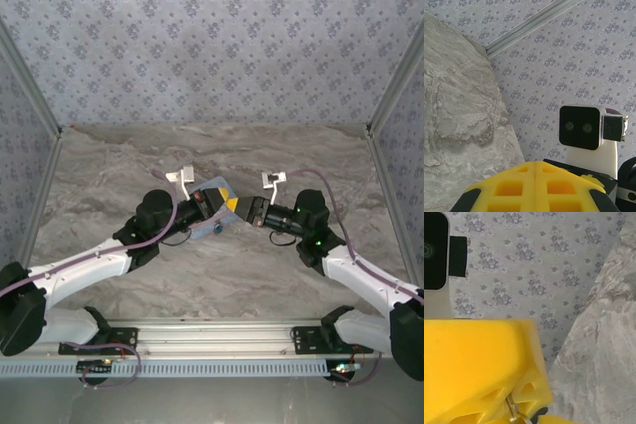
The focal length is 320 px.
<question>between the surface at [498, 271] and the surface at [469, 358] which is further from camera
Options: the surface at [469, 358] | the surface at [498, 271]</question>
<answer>the surface at [498, 271]</answer>
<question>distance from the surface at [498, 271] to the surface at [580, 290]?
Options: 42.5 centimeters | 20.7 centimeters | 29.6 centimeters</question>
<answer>20.7 centimeters</answer>
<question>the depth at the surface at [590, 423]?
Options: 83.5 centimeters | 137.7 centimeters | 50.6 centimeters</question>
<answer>50.6 centimeters</answer>
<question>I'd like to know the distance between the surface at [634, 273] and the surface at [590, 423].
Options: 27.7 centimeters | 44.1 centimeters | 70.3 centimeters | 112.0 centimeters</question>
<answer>27.7 centimeters</answer>
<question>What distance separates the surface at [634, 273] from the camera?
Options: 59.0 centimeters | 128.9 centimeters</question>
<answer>59.0 centimeters</answer>
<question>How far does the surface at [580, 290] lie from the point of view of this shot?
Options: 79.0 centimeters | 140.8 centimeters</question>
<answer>79.0 centimeters</answer>
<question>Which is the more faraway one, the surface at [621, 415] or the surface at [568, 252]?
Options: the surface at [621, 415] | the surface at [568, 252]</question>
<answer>the surface at [568, 252]</answer>
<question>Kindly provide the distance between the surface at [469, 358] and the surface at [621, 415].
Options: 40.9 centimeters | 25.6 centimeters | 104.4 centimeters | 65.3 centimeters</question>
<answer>40.9 centimeters</answer>
